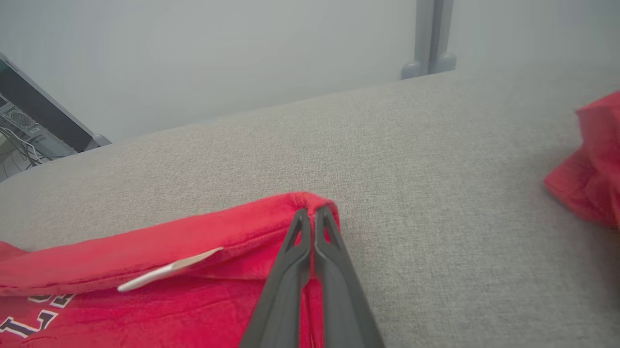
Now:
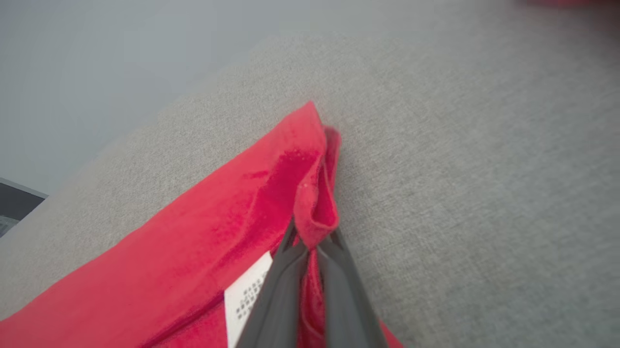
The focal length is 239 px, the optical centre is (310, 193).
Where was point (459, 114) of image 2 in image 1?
[448, 281]
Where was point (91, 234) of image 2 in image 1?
[123, 217]
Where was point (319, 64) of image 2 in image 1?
[361, 164]
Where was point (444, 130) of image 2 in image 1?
[431, 290]
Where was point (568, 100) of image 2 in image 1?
[534, 317]
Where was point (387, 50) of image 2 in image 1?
[418, 185]
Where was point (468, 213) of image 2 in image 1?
out of view
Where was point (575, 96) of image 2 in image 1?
[541, 316]
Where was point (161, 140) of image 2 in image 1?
[209, 159]
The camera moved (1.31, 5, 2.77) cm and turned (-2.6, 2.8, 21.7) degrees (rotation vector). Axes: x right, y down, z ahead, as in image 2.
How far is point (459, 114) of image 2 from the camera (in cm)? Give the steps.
In image 1: (448, 281)
Lens distortion: small
Without the rotation = (448, 281) rotated by (2.6, -2.8, -21.7) degrees = (451, 214)
Parallax in y = 214 - 114 = 100 px
Pixels from centre = 214 - 193 = 21 px
Depth = (focal length * move down - pixels from centre * move ahead) / parallax = (239 * 5 - 21 * 2.77) / 100 = (1195 - 58.17) / 100 = 1136.83 / 100 = 11.4 cm
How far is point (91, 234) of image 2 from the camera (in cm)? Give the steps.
In image 1: (123, 217)
Lens distortion: small
Without the rotation = (123, 217) rotated by (2.6, -2.8, -21.7) degrees = (127, 279)
Parallax in y = 279 - 234 = 45 px
Pixels from centre = 279 - 193 = 86 px
Depth = (focal length * move down - pixels from centre * move ahead) / parallax = (239 * 5 - 86 * 2.77) / 45 = (1195 - 238.22) / 45 = 956.78 / 45 = 21.3 cm
